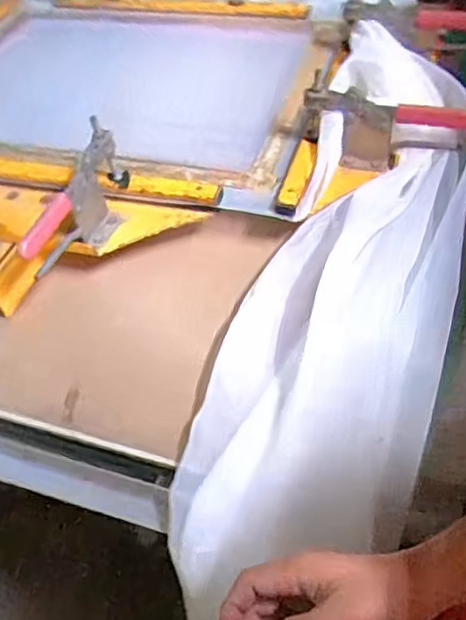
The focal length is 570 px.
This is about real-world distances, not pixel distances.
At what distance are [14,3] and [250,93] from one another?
56.6 centimetres

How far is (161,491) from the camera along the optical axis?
2.110 feet

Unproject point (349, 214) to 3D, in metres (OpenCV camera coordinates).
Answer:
(0.155, -0.127, 0.765)

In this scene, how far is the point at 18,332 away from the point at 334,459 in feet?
1.50

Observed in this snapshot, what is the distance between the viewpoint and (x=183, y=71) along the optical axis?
46.70 inches

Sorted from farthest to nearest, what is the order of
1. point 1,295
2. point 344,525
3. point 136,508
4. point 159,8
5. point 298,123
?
point 159,8 → point 298,123 → point 1,295 → point 136,508 → point 344,525

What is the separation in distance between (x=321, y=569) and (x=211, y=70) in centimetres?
105.0

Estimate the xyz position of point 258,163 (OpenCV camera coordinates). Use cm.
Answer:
(3.9, -22.0, 86.4)

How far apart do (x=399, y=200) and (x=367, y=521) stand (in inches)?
16.50

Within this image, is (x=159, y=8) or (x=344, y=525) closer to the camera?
(x=344, y=525)

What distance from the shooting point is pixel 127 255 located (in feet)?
2.65

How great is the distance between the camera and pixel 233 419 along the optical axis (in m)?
0.67

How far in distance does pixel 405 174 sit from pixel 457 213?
0.10 meters

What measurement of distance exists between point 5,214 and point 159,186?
256 millimetres

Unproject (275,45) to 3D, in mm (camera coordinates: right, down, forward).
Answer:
(82, -509, 1108)

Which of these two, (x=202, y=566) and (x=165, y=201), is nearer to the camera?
(x=202, y=566)

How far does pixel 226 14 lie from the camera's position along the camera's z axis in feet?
3.83

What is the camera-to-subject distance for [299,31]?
3.560 ft

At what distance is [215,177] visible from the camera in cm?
85.4

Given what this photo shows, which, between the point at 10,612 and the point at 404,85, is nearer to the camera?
the point at 404,85

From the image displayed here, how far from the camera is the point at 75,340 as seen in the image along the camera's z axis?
76.1 cm

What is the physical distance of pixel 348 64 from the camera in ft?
2.80

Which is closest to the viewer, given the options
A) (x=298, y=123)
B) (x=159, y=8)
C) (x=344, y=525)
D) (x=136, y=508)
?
(x=344, y=525)
